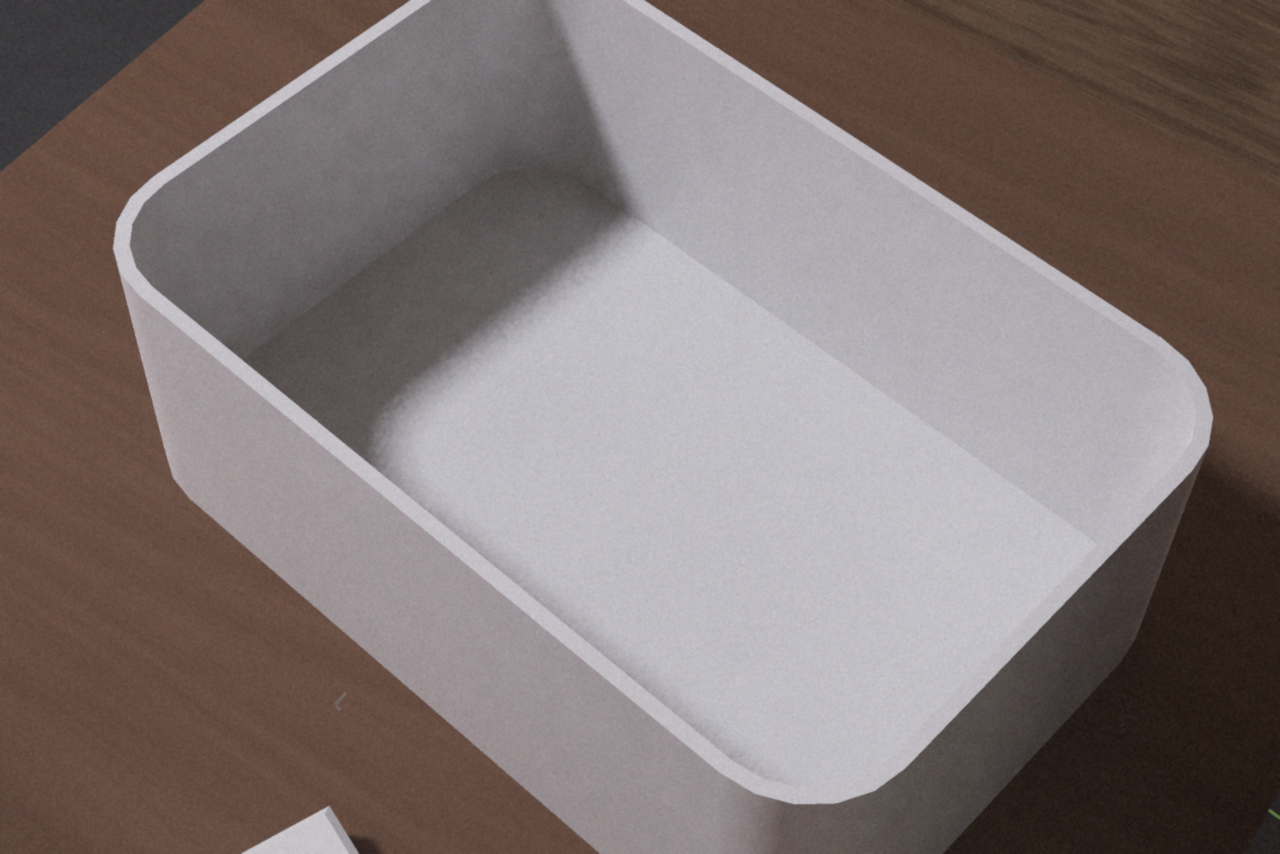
How far is the bin at (659, 427) from where the picture was taken?
1) 219.4 cm 2) 53.5 cm 3) 26.4 cm 4) 108.3 cm
2
Find the depth of point (897, 534).
1) 25.5 cm 2) 105.3 cm 3) 51.8 cm
3
Depth-wise, which is further back, point (872, 345) or point (261, 379)?
1) point (872, 345) 2) point (261, 379)
1
